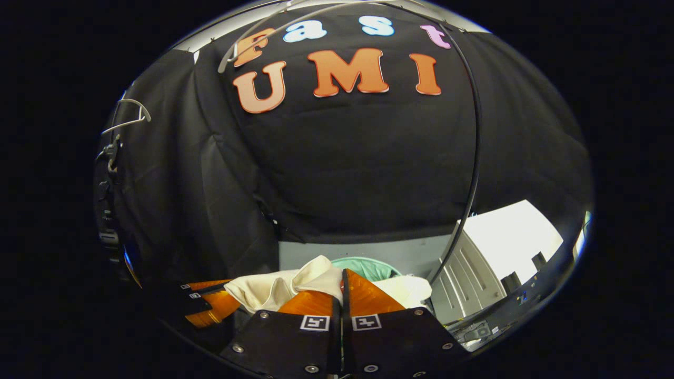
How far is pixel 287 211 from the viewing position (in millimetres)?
1093

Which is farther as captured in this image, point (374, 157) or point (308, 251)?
point (308, 251)

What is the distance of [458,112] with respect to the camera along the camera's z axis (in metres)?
0.680

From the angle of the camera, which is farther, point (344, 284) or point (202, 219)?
point (202, 219)

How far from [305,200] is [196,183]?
26.46 inches

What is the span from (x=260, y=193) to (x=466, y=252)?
1.150 metres

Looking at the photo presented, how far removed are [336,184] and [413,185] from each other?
0.442 m

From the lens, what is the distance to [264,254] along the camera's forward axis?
1008mm

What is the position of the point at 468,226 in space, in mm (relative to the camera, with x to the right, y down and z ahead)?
(419, 119, 414)

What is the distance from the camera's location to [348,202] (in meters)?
0.990

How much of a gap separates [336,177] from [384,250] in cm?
61.7

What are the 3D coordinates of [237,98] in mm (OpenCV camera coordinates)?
(-567, -611, 678)

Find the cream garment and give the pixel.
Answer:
(274, 287)

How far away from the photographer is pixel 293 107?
733 millimetres

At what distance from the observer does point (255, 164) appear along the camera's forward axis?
0.945 m

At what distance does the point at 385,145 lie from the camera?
0.803m

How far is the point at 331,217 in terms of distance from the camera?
1068 mm

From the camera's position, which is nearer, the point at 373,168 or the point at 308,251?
the point at 373,168
